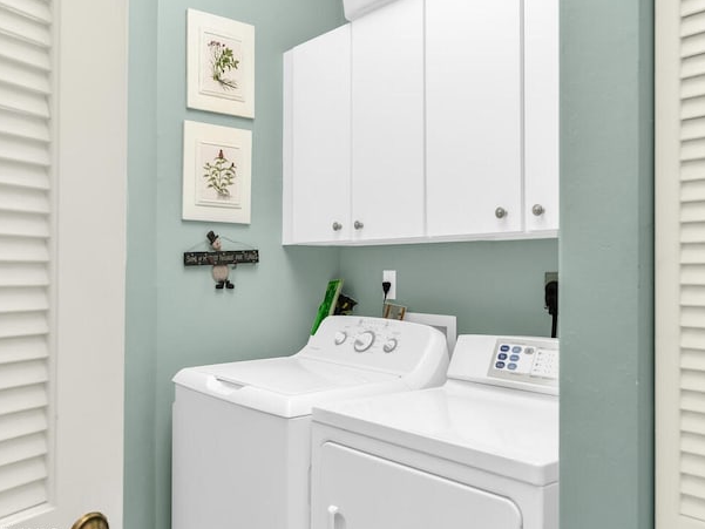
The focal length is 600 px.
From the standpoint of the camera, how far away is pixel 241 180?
2.42 metres

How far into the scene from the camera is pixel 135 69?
2172 millimetres

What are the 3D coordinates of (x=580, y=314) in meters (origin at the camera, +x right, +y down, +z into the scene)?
(0.31, 0.07, 0.82)

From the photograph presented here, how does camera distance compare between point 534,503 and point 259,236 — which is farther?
point 259,236

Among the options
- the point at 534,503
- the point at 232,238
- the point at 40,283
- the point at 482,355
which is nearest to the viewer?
the point at 40,283

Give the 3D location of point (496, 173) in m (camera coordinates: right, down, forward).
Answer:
(0.41, -0.26, 1.72)

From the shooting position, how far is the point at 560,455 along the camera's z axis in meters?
0.86

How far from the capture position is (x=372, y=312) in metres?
2.57

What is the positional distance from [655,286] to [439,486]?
676mm

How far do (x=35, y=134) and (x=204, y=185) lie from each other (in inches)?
68.7

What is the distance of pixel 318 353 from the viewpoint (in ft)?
7.69

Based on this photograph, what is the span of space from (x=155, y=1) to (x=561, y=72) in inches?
73.3

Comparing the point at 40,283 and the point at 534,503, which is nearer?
the point at 40,283

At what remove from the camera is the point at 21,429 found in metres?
0.60

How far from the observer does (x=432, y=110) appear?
1.92 m

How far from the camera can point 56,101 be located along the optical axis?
2.04 ft

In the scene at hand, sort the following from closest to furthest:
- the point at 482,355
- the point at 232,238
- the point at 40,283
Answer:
the point at 40,283, the point at 482,355, the point at 232,238

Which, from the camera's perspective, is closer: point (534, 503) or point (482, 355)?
point (534, 503)

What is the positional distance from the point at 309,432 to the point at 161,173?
1.18 metres

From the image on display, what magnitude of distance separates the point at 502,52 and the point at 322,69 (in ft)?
2.77

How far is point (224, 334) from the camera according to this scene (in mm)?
2397

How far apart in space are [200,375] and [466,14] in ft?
4.70

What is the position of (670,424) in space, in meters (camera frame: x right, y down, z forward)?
(0.39, 0.20, 0.74)
